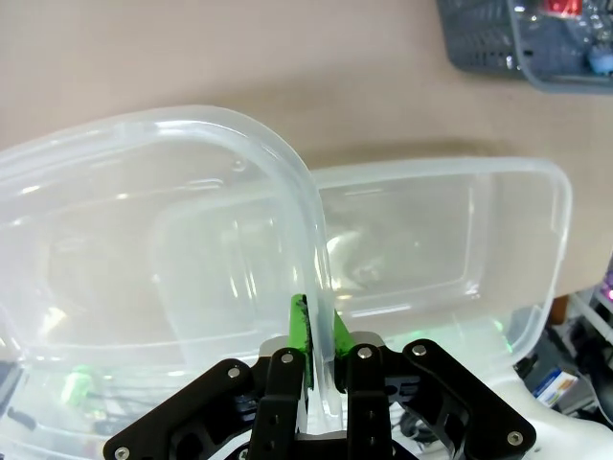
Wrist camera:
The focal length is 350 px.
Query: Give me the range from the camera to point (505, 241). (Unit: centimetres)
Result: Approximately 34.9 centimetres
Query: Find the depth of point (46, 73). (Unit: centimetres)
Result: Approximately 25.3 centimetres
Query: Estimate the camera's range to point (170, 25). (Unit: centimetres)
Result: Approximately 25.3 centimetres
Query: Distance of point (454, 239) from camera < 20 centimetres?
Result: Nope
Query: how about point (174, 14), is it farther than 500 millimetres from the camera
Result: Nope
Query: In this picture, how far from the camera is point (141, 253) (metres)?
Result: Approximately 0.317 metres
